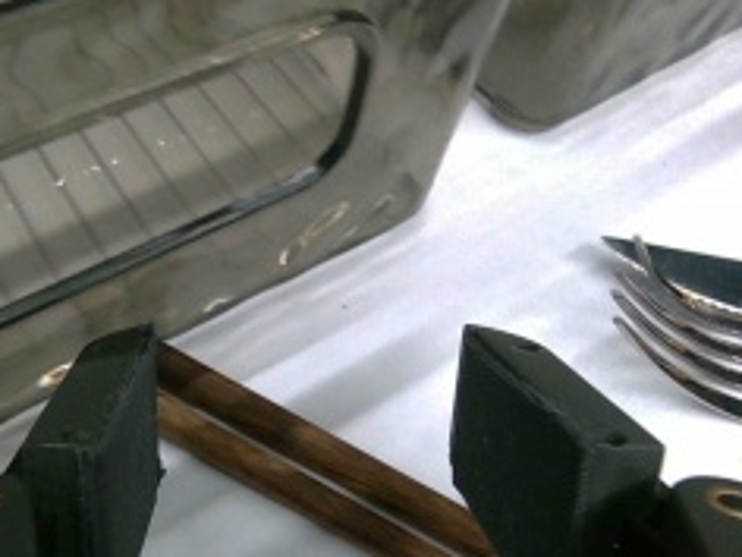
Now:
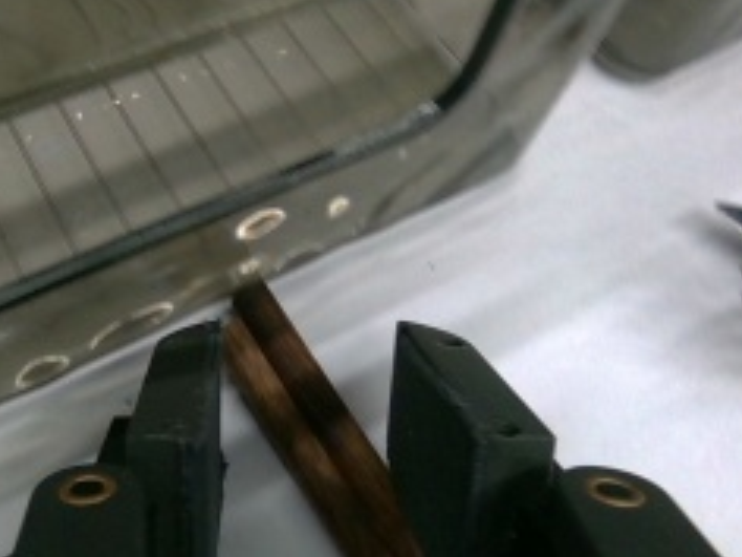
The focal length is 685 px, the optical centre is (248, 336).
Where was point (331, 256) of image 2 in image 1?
[251, 301]
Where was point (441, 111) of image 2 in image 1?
[324, 167]
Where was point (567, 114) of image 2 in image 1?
[468, 163]
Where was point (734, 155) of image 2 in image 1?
[620, 193]
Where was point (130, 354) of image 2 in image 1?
hidden
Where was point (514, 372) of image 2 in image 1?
[423, 399]
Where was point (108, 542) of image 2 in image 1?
on the gripper
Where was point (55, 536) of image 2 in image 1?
on the gripper
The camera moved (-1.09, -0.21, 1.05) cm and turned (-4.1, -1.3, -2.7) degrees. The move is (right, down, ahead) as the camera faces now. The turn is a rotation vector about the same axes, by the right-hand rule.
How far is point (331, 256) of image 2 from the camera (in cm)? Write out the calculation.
In image 1: (251, 301)
Lens distortion: small
Without the rotation = (251, 301) rotated by (4.1, 1.3, 2.7) degrees = (269, 252)
Shift in x = 269 − 331 = -62 px
Pixels from centre = 269 − 248 = 21 px
Depth = (focal length × move right − pixels from centre × move ahead) / shift = (685 × (-1.09) − 21 × 1.05) / (-62) = (-746.65 − 22.05) / (-62) = -768.7 / (-62) = 12.4 cm
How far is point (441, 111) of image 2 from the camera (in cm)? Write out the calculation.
In image 1: (324, 167)
Lens distortion: small
Without the rotation = (324, 167) rotated by (4.1, 1.3, 2.7) degrees = (351, 118)
Shift in x = 351 − 441 = -90 px
Pixels from centre = 351 − 248 = 103 px
Depth = (focal length × move right − pixels from centre × move ahead) / shift = (685 × (-1.09) − 103 × 1.05) / (-90) = (-746.65 − 108.15) / (-90) = -854.8 / (-90) = 9.5 cm
